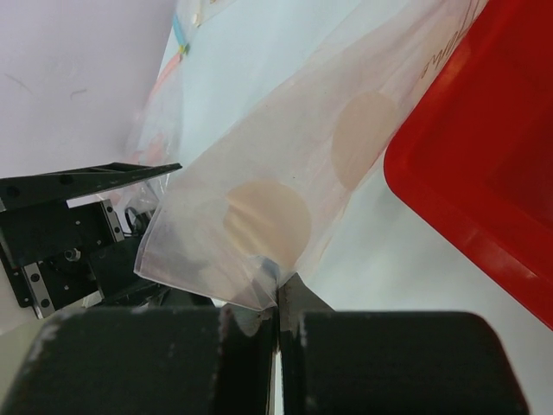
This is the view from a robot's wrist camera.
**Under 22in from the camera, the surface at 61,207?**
Yes

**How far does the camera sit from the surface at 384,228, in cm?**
26.8cm

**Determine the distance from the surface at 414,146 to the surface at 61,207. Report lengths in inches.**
10.2in

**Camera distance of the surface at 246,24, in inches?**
17.0in

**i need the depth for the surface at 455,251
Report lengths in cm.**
22.5cm

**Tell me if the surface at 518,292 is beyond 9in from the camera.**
No

